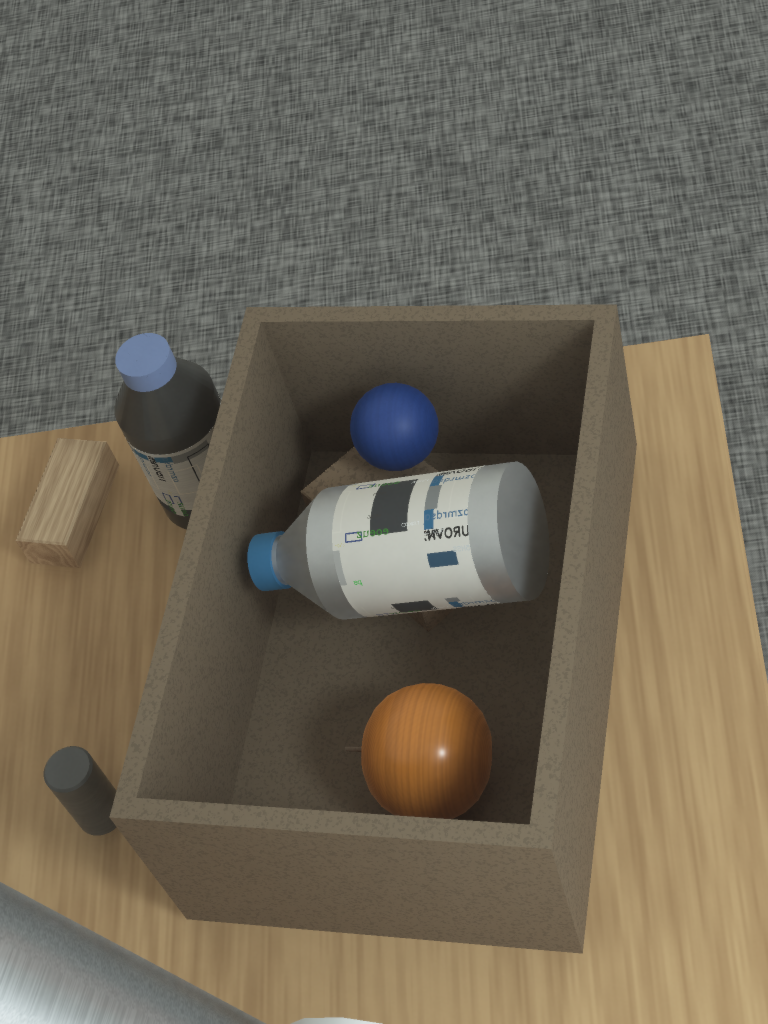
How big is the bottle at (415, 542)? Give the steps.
Physical span ≈ 15.4 cm
Edges: (248, 561), (547, 528)
Apparent span = √((547 - 248)² + (561 - 528)²) = 301 px
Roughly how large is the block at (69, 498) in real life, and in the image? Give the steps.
Physical span ≈ 7.8 cm
Edges: (44, 564), (91, 441)
Apparent span = √((91 - 44)² + (564 - 441)²) = 132 px
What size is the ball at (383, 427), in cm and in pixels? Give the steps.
Physical span ≈ 4.6 cm
Edges: (350, 427), (438, 427)
Apparent span = 438 - 350 = 88 px
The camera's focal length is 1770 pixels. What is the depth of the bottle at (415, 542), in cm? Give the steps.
Depth = focal length · physical span / apparent span = 1770 · 15.4 / 301 = 90.6 cm
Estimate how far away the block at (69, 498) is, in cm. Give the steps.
Depth = focal length · physical span / apparent span = 1770 · 7.8 / 132 = 104.6 cm
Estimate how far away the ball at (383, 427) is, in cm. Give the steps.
Depth = focal length · physical span / apparent span = 1770 · 4.6 / 88 = 92.5 cm
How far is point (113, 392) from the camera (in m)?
2.090
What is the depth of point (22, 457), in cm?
108.9
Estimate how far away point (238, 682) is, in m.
0.926
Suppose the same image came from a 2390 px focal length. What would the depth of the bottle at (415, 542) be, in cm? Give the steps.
Depth = focal length · physical span / apparent span = 2390 · 15.4 / 301 = 122.3 cm
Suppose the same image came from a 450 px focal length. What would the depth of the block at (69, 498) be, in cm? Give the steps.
Depth = focal length · physical span / apparent span = 450 · 7.8 / 132 = 26.6 cm
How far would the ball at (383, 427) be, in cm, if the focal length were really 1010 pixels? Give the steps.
Depth = focal length · physical span / apparent span = 1010 · 4.6 / 88 = 52.8 cm
